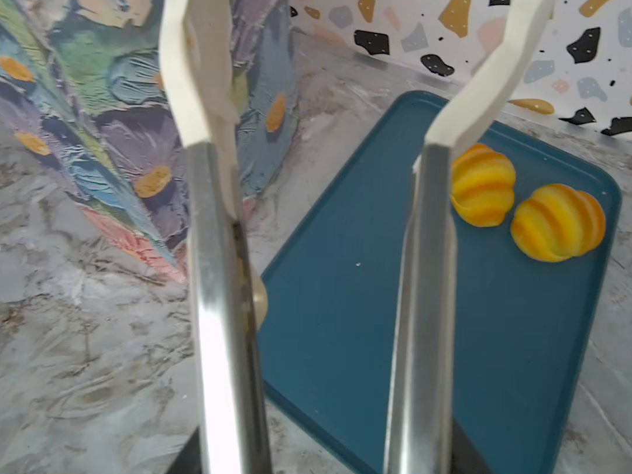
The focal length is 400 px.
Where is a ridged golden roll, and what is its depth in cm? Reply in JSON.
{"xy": [483, 195], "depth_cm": 38.4}
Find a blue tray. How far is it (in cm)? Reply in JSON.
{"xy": [525, 302], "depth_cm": 36.3}
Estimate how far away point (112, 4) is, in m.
0.18
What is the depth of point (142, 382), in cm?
33.3
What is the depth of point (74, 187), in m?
0.32
